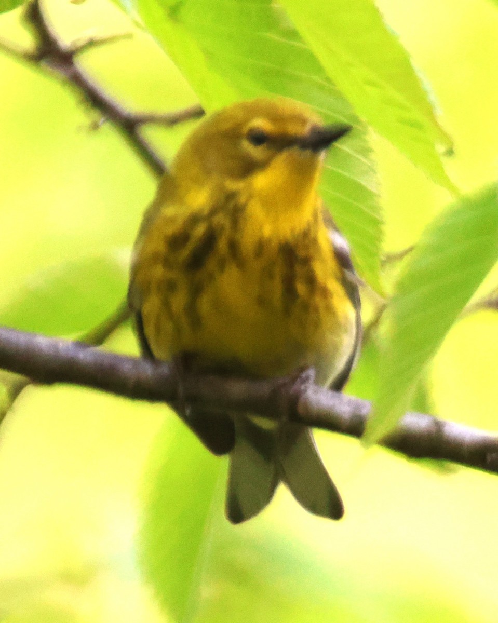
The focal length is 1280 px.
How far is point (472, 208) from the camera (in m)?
0.172
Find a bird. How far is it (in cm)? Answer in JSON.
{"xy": [250, 287], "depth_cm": 28.4}
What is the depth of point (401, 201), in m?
0.311
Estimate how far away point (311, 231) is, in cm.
29.2
